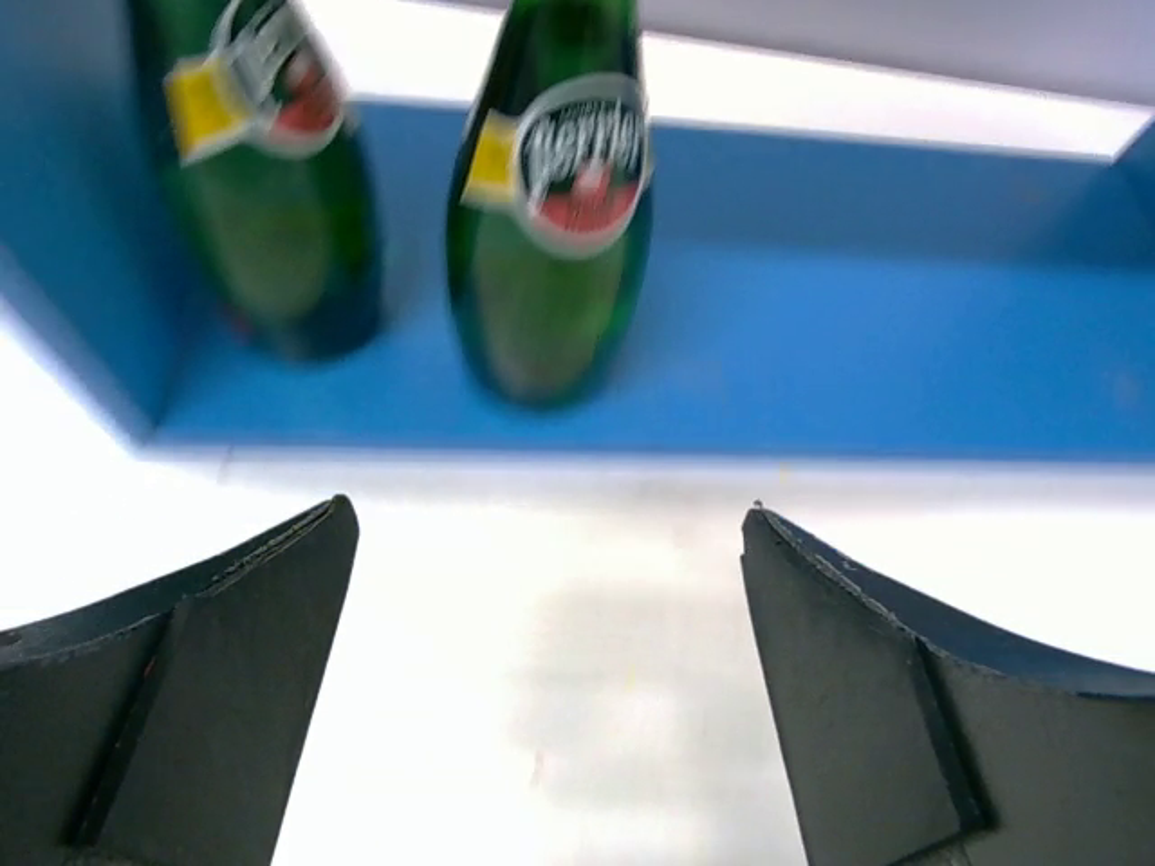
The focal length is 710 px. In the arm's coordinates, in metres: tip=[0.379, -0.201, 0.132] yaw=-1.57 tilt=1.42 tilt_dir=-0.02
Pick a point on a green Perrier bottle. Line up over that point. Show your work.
Green Perrier bottle: at (547, 233)
Going straight down, the gripper lands at: (507, 655)
Gap right in the image: about -0.002 m
Gap up in the image: about 0.088 m
Image right, in the arm's axes = (cos(yaw), sin(yaw)) = (cos(-1.57), sin(-1.57)) = (0.001, -1.000)
Image up, in the arm's axes = (-sin(yaw), cos(yaw)) = (1.000, 0.001)
Move = gap right * image right + gap up * image up = -0.002 * (0.001, -1.000) + 0.088 * (1.000, 0.001) = (0.088, 0.002) m
New position = tip + move = (0.379, -0.201) + (0.088, 0.002) = (0.467, -0.199) m
Distance to move = sqrt(0.088^2 + 0.002^2) = 0.088 m
Lined up before moving (within 0.02 m)? 0.088 >= 0.02, so no
